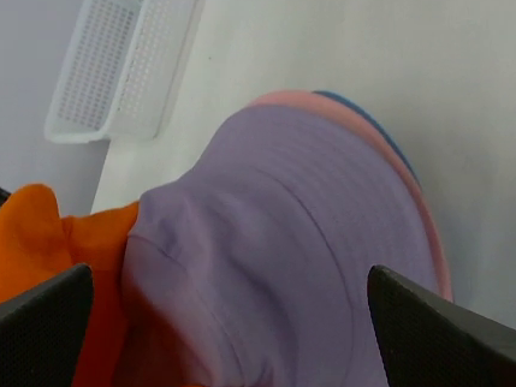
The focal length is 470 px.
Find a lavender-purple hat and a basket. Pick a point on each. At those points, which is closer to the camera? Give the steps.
Lavender-purple hat: pixel (251, 251), depth ≈ 24.7 cm
Basket: pixel (159, 5), depth ≈ 71.9 cm
Depths: 24.7 < 71.9
Closer to the camera: lavender-purple hat
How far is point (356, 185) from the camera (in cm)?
26.5
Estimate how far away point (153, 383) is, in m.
0.242
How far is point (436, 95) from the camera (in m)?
0.433
